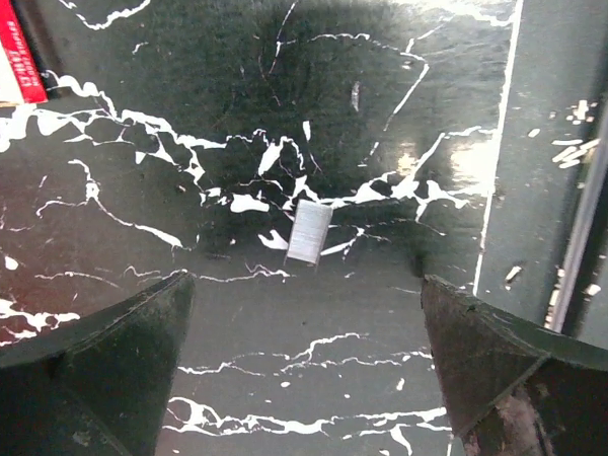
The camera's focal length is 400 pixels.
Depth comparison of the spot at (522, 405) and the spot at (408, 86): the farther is the spot at (408, 86).
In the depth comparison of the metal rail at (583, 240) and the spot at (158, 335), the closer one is the spot at (158, 335).
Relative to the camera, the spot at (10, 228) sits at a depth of 16.4 centimetres.
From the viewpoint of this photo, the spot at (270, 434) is 20.5 centimetres away.
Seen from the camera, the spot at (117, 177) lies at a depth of 14.9 centimetres.
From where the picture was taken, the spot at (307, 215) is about 14.9 centimetres away.
